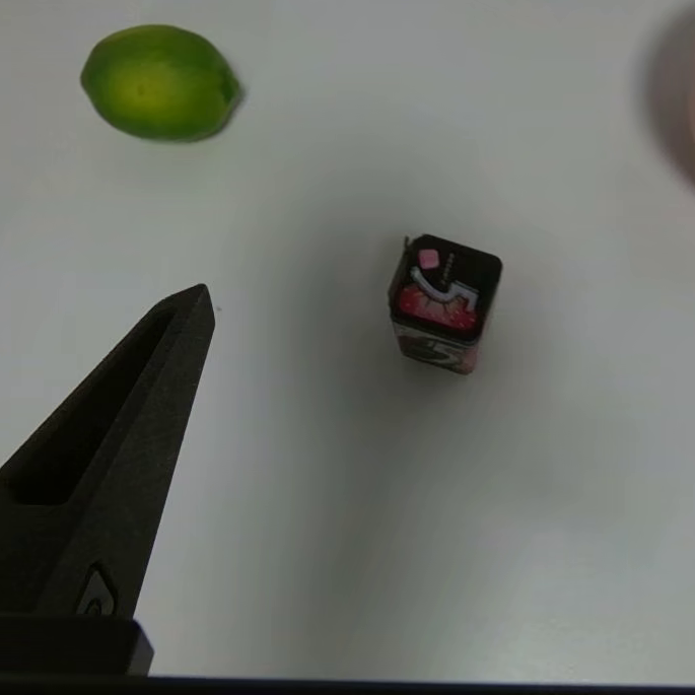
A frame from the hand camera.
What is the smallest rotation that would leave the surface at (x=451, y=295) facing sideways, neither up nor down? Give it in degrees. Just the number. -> 88
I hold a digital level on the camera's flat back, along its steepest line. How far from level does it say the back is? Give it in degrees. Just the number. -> 17
